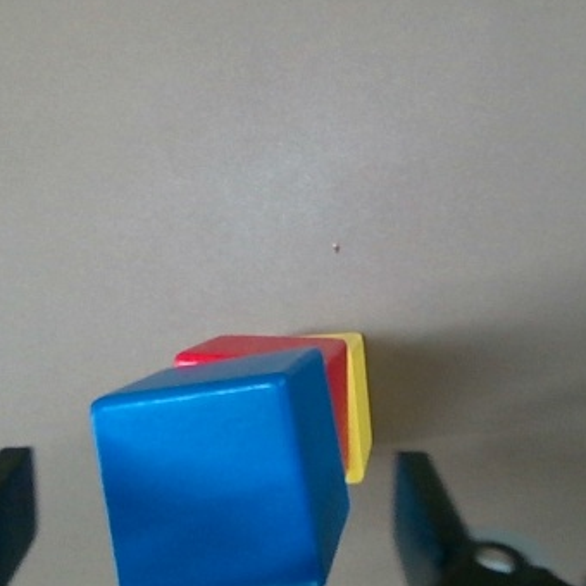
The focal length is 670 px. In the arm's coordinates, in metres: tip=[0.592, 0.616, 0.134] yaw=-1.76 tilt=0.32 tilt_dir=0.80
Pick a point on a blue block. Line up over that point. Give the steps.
Blue block: at (221, 461)
Spot straight below the gripper: (222, 472)
Gap right in the picture ≈ 0.004 m
Gap up in the picture ≈ 0.007 m
Picture right, in the arm's axes = (cos(yaw), sin(yaw)) = (cos(-1.76), sin(-1.76)) = (-0.188, -0.982)
Picture up, in the arm's axes = (-sin(yaw), cos(yaw)) = (0.982, -0.188)
Move = gap right × picture right + gap up × picture up = 0.004 × (-0.188, -0.982) + 0.007 × (0.982, -0.188) = (0.006, -0.005) m
New position = tip + move = (0.592, 0.616) + (0.006, -0.005) = (0.598, 0.611) m
Distance to move = √(0.006² + (-0.005)²) = 0.008 m
Lined up already (within 0.02 m)? 0.008 < 0.02, so yes
